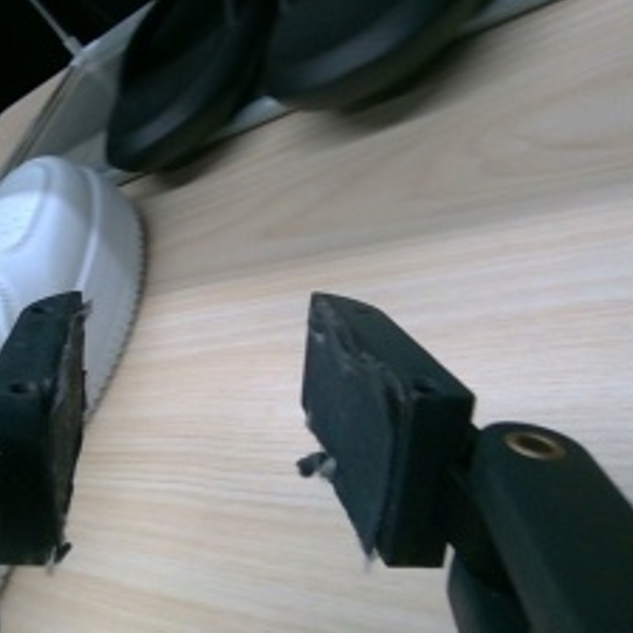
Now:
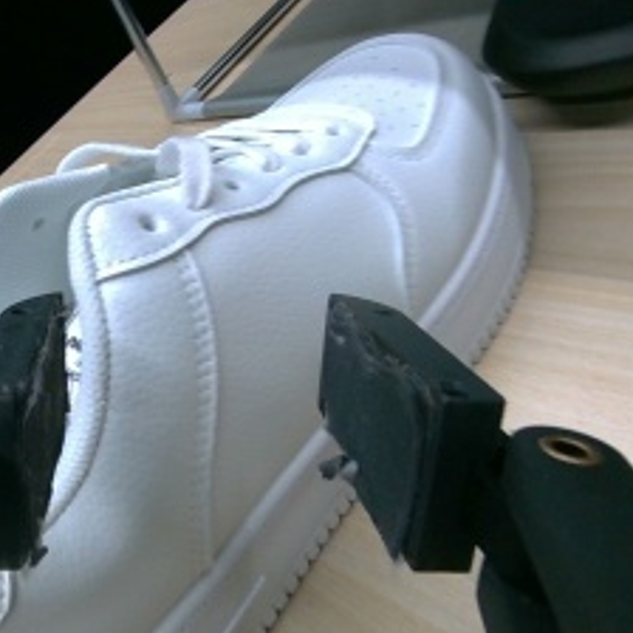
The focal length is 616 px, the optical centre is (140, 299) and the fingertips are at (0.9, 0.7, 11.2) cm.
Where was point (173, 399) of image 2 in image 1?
out of view
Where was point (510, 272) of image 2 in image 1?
[120, 307]
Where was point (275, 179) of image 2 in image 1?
out of view
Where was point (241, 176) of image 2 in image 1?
out of view
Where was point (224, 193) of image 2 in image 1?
out of view
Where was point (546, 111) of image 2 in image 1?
[158, 182]
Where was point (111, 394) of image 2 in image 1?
out of view
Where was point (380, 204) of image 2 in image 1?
out of view
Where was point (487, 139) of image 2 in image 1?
[81, 221]
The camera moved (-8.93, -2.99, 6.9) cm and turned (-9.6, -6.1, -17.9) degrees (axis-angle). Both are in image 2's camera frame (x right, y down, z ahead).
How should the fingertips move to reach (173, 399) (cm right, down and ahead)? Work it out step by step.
Same point in image 1: out of view, so can't triangulate
Depth ≈ 12.6 cm
Right of the camera = (x - centre x) · depth / focal length = (173 - 140) · 12.6 / 616 = 0.7 cm
Down from the camera = (y - centre y) · depth / focal length = (399 - 299) · 12.6 / 616 = 2.0 cm
From the fingertips = (right, down, depth) - fingertips = (0.7, 2.0, 12.6) - (0.9, 0.7, 11.2) = (-0.2, 1.3, 1.4) cm
Between the fingers? maybe
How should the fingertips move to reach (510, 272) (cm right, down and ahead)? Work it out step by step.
Same point in image 1: (120, 307)
Lens distortion: small
With the camera's turn undone = (120, 307) rotated by (9.6, 6.1, 17.9) degrees = (200, 208)
Parallax in x = 200 - 510 = -310 px
Pixels from centre = 200 - 140 = 60 px
Depth = (focal length · move right - pixels from centre · move ahead) / parallax = (616 · (-8.93) - 60 · 6.9) / (-310) = (-5500.88 - 414) / (-310) = -5914.88 / (-310) = 19.1 cm
Right of the camera = (x - centre x) · depth / focal length = (510 - 140) · 19.1 / 616 = 11.5 cm
Down from the camera = (y - centre y) · depth / focal length = (272 - 299) · 19.1 / 616 = -0.8 cm
From the fingertips = (right, down, depth) - fingertips = (11.5, -0.8, 19.1) - (0.9, 0.7, 11.2) = (10.6, -1.5, 7.9) cm
Between the fingers? no
